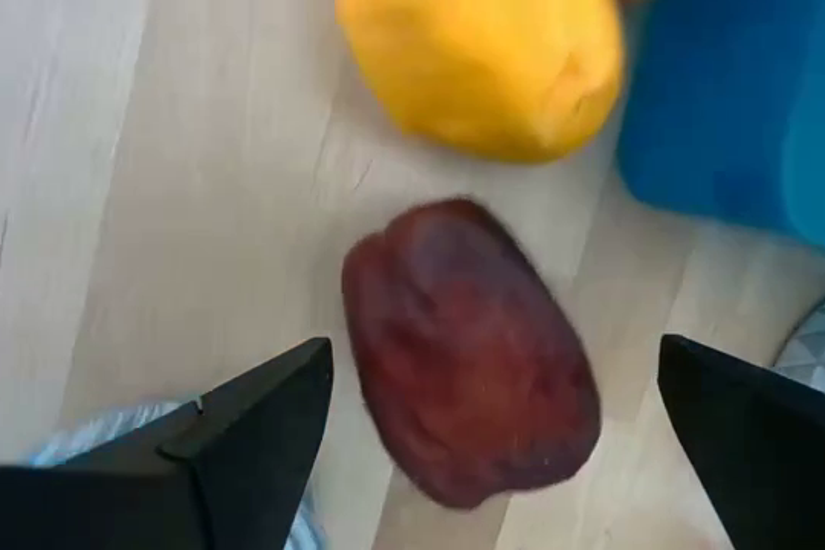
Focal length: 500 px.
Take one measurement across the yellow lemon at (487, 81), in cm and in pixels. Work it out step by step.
Actual size ≈ 6.0 cm
Endpoints: (365, 81), (621, 81)
Size in pixels = 621 - 365 = 256 px
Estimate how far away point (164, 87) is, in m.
0.122
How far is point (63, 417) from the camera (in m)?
0.125
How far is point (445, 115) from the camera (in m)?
0.115
